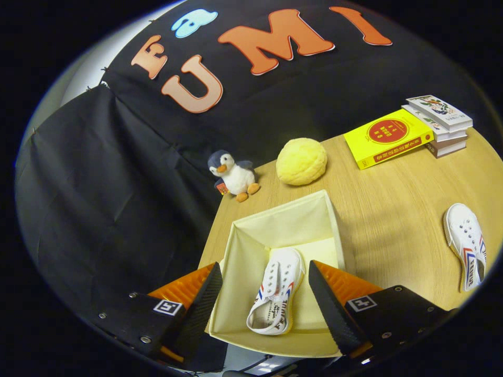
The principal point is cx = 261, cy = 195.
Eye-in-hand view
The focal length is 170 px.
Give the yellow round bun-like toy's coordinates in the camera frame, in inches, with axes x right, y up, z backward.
[4.2, 4.3, -18.4]
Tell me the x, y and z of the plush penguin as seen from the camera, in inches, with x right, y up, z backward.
[-4.2, 3.2, -24.8]
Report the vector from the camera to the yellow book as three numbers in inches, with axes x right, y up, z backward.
[14.0, 7.5, -14.9]
